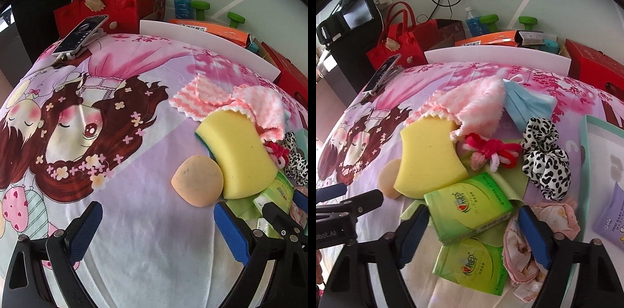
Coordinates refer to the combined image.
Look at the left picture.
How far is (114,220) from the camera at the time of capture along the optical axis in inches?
4.92

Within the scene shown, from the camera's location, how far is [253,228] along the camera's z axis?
127 millimetres

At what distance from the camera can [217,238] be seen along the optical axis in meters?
0.12

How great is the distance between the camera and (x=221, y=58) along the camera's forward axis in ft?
0.84

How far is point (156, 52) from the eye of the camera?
0.23 metres

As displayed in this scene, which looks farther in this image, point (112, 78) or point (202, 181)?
point (112, 78)

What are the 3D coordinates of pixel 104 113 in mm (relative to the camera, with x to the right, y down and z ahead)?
(-61, -50, 168)

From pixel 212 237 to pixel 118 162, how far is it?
0.12 m

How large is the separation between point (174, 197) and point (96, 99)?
0.16 metres

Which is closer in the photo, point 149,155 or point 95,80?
point 149,155

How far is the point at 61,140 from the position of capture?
5.96 inches

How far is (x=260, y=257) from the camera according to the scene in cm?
4.1

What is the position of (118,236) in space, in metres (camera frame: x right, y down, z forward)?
(-0.034, 0.078, 0.119)

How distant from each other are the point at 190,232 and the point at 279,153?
0.15m

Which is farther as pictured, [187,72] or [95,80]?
[187,72]

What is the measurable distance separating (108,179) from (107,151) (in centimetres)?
3.0

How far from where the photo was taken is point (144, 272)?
0.11 m
